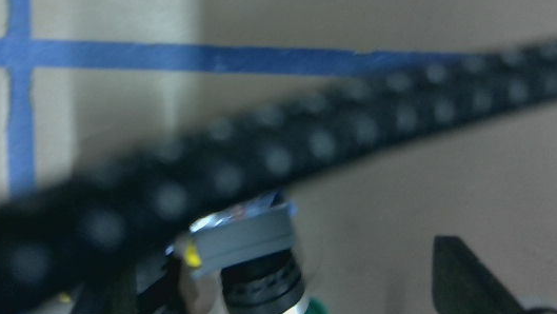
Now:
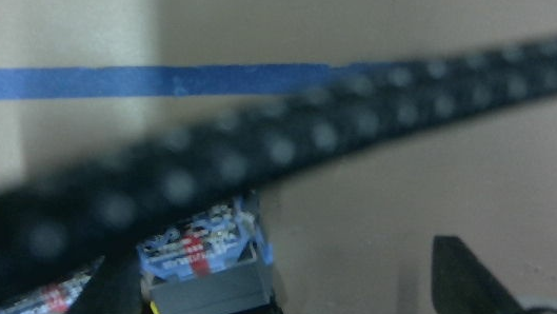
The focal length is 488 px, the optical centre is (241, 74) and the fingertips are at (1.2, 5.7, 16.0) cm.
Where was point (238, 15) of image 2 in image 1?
[275, 3]
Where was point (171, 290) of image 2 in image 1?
[211, 233]
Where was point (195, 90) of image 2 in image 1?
[233, 68]
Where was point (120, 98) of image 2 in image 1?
[168, 71]
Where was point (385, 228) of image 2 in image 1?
[397, 205]
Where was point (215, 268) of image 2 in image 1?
[251, 213]
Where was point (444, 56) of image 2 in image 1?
[455, 54]
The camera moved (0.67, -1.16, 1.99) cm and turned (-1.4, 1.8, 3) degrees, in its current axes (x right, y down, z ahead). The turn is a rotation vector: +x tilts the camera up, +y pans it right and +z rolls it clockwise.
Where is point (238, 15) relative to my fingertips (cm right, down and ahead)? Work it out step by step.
Match in image 1: (275, 3)
Lens distortion: small
Without the rotation = (275, 3) rotated by (1.4, -1.8, -3) degrees = (256, -10)
Disparity in y = -10 - 15 = -25 px
Pixels from centre = -10 - 74 = -84 px
Depth = (focal length * move down - pixels from centre * move ahead) / disparity = (488 * (-1.16) - (-84) * 1.99) / (-25) = (-566.08 - (-167.16)) / (-25) = -398.92 / (-25) = 16.0 cm
Right of the camera = (x - centre x) * depth / focal length = (238 - 241) * 16.0 / 488 = -0.1 cm
Down from the camera = (y - centre y) * depth / focal length = (15 - 74) * 16.0 / 488 = -1.9 cm
Offset = (right, down, depth) - fingertips = (-0.1, -1.9, 16.0) - (1.2, 5.7, 16.0) = (-1.3, -7.6, 0.0) cm
Would the fingertips close on that exact spot? no
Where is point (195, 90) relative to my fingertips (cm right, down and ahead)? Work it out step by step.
Match in image 1: (233, 68)
Lens distortion: small
Without the rotation = (233, 68) rotated by (1.4, -1.8, -3) degrees = (217, 57)
Disparity in y = 57 - 90 = -33 px
Pixels from centre = 57 - 74 = -17 px
Depth = (focal length * move down - pixels from centre * move ahead) / disparity = (488 * (-1.16) - (-17) * 1.99) / (-33) = (-566.08 - (-33.83)) / (-33) = -532.25 / (-33) = 16.1 cm
Right of the camera = (x - centre x) * depth / focal length = (195 - 241) * 16.1 / 488 = -1.5 cm
Down from the camera = (y - centre y) * depth / focal length = (90 - 74) * 16.1 / 488 = 0.5 cm
Offset = (right, down, depth) - fingertips = (-1.5, 0.5, 16.1) - (1.2, 5.7, 16.0) = (-2.7, -5.2, 0.1) cm
Would the fingertips close on that exact spot? no
